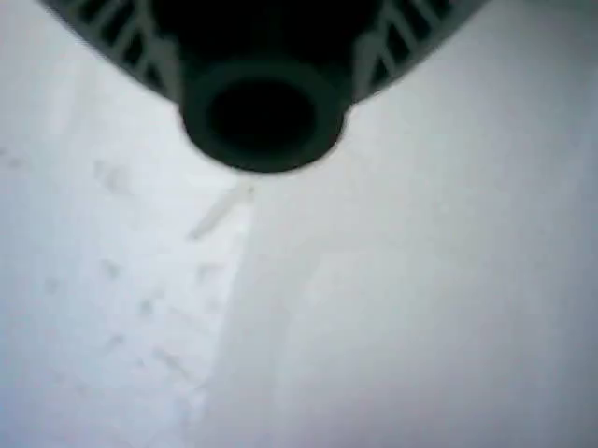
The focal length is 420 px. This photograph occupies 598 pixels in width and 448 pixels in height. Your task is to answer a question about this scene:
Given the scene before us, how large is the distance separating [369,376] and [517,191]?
0.446ft

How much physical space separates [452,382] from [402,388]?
0.101 ft

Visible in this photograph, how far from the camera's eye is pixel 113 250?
233 millimetres

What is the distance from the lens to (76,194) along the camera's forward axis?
223mm

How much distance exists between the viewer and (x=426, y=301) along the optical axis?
0.796 ft

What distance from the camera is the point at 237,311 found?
0.245 m

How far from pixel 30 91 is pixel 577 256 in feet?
0.972

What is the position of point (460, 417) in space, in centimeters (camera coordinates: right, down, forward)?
(10.5, 12.6, 26.9)

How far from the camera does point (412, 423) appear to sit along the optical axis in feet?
0.885

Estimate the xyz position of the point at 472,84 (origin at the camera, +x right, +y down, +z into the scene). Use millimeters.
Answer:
(86, -64, 204)

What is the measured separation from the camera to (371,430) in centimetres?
27.1

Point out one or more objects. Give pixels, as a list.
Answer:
- black sleeve (263, 116)

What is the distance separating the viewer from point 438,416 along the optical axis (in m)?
0.268

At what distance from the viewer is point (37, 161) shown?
217 millimetres

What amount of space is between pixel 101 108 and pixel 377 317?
185 mm
